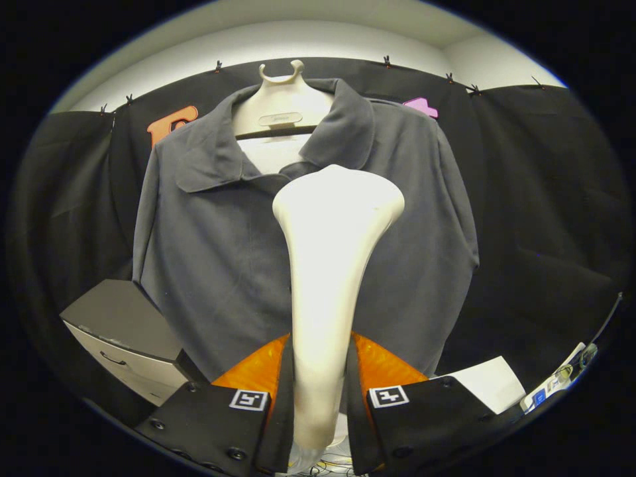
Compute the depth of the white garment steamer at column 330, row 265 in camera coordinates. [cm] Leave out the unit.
11.1
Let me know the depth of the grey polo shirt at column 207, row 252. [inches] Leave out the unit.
8.8
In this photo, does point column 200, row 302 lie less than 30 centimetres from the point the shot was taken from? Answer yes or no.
yes
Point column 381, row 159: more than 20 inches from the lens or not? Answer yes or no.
no
